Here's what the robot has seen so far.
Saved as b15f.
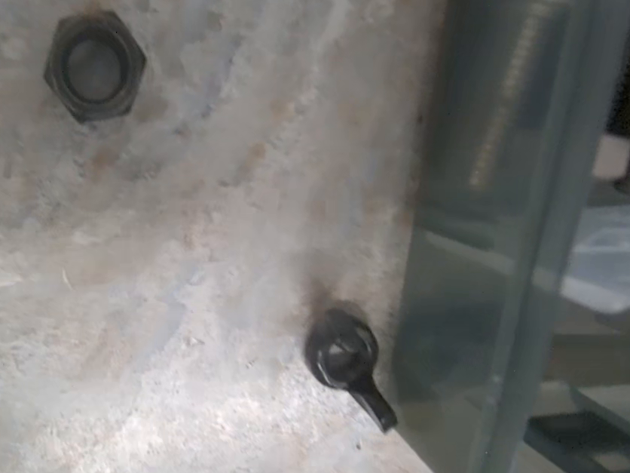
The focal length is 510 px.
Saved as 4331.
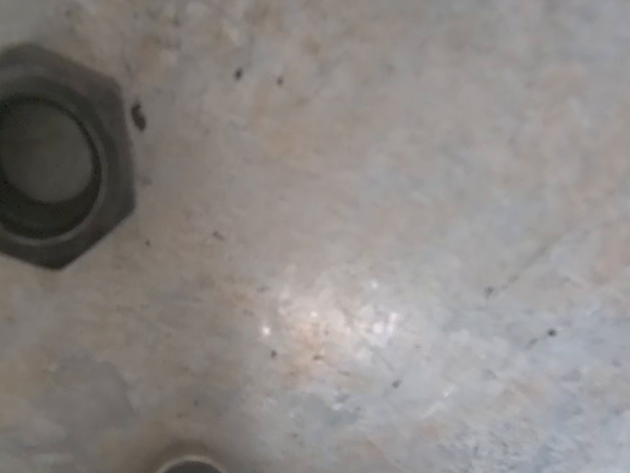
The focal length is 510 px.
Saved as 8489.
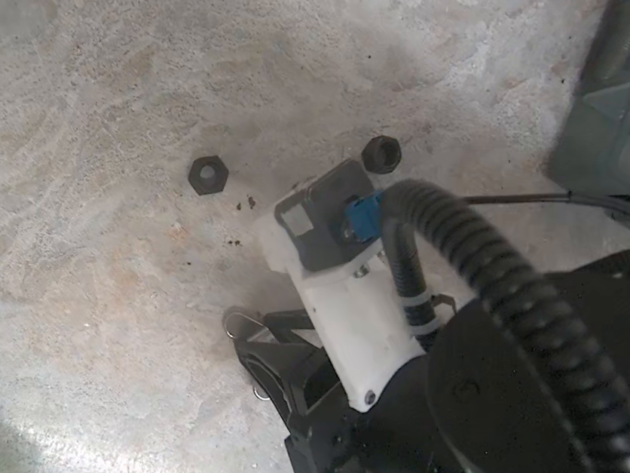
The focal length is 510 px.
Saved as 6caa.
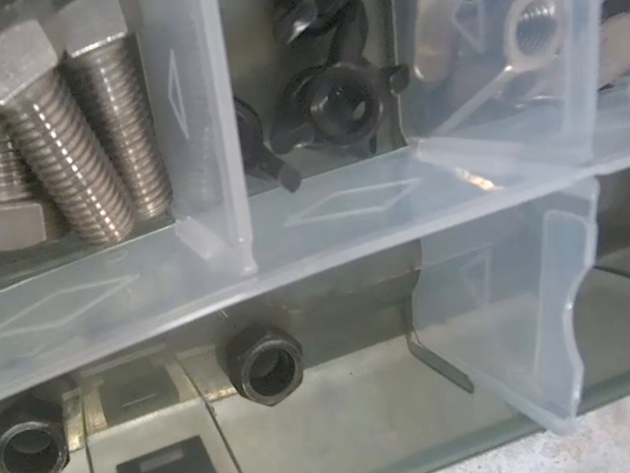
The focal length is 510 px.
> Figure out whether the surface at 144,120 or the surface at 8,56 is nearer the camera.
The surface at 8,56.
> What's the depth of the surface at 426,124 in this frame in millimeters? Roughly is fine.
Approx. 163 millimetres.
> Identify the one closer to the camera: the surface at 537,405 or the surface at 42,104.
The surface at 42,104.
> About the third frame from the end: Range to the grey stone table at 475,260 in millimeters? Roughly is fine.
Approx. 85 millimetres.
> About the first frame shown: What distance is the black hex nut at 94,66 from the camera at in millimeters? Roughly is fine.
Approx. 111 millimetres.
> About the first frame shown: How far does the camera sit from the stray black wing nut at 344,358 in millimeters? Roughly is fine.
Approx. 162 millimetres.
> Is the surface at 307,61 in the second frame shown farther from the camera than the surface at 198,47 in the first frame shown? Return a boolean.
False
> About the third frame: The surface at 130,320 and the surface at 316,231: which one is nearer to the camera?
The surface at 316,231.
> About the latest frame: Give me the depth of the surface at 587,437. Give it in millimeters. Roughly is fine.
Approx. 255 millimetres.
